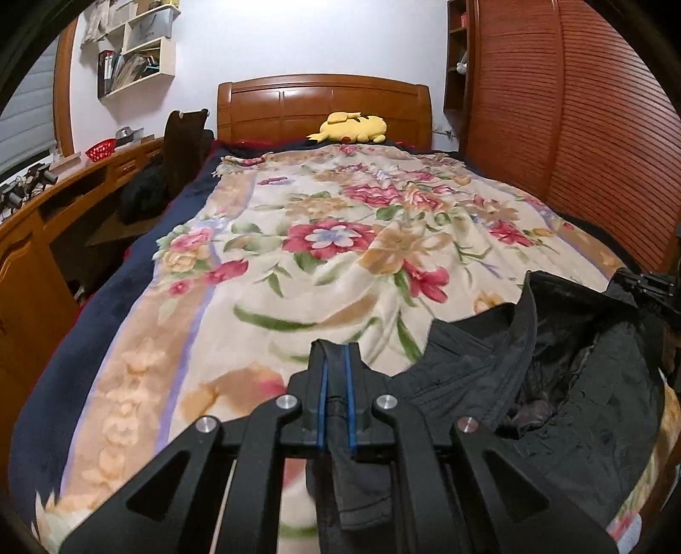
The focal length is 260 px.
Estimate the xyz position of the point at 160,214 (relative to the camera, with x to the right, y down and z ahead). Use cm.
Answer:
(-71.9, -28.2, 85.6)

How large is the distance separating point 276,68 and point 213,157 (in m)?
0.795

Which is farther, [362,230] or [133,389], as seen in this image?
[362,230]

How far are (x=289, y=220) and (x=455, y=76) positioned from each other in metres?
1.845

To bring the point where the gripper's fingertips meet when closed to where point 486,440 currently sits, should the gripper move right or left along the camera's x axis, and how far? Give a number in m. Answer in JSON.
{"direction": "right", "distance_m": 0.039}

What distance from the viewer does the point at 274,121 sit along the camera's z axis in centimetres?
138.8

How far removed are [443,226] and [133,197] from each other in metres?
1.123

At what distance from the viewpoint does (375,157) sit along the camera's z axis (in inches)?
48.72

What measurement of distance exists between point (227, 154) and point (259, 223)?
88.7cm

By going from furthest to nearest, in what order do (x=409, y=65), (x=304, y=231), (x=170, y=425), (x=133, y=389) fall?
(x=409, y=65)
(x=304, y=231)
(x=133, y=389)
(x=170, y=425)

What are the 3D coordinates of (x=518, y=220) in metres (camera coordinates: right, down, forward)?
(0.590, -0.207, 0.690)

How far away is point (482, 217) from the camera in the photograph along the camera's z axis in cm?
68.3

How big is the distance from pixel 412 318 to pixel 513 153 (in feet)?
4.126

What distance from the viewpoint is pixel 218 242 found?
1.787 feet

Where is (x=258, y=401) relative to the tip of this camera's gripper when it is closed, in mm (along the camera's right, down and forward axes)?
(-86, 93, 125)

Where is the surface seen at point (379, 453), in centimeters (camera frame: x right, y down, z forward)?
(1.1, 4.7, 6.1)

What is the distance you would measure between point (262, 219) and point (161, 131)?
157.5cm

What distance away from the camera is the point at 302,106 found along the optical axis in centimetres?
137.8

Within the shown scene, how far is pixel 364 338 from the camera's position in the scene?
0.341m

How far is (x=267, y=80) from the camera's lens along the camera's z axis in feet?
4.188

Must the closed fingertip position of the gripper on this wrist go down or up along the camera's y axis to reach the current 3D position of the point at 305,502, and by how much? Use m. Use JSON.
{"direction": "down", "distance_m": 0.165}

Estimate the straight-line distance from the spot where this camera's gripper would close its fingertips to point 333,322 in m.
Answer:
0.234

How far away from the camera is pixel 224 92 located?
1.246 metres

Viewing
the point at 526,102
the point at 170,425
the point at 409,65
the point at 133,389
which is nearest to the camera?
the point at 170,425

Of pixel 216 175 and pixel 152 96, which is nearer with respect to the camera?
pixel 216 175

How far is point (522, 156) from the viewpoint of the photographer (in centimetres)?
95.5
